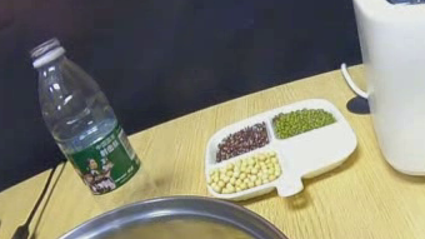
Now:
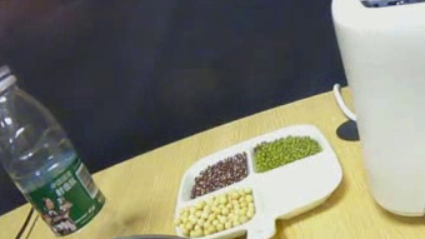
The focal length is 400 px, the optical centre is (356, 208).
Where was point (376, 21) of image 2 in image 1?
[392, 12]
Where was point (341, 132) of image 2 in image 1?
[351, 106]
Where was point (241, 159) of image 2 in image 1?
[261, 128]
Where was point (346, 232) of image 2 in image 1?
[362, 189]
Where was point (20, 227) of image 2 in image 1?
[38, 194]
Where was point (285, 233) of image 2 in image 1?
[309, 190]
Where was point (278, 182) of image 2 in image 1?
[299, 146]
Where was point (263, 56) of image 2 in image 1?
[274, 38]
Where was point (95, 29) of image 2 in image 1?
[115, 8]
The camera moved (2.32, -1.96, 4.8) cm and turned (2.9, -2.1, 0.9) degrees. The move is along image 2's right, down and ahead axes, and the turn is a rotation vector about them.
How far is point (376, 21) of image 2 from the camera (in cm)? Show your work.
Match in image 1: (392, 12)
Lens distortion: too large to triangulate
Depth by eye ≈ 18.2 cm
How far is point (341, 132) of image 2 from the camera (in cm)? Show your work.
Match in image 1: (351, 106)
Lens distortion: too large to triangulate
Depth by eye ≈ 39.7 cm
